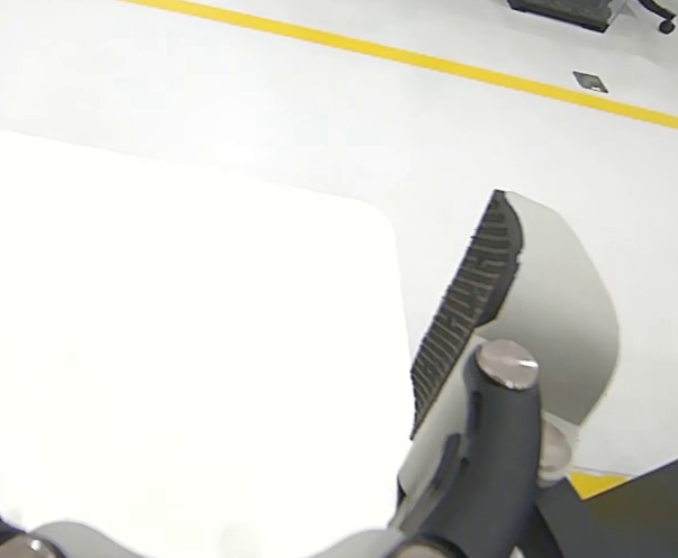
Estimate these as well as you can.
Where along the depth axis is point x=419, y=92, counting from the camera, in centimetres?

182.5 centimetres, roughly.

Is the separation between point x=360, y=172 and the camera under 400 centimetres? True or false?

True

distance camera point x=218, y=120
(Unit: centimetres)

Its depth is about 146.7 centimetres.

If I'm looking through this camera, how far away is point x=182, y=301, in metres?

About 0.352 metres.

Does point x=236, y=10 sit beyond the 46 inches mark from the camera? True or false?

True

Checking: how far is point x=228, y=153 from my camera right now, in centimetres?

It's about 140.1 centimetres away.

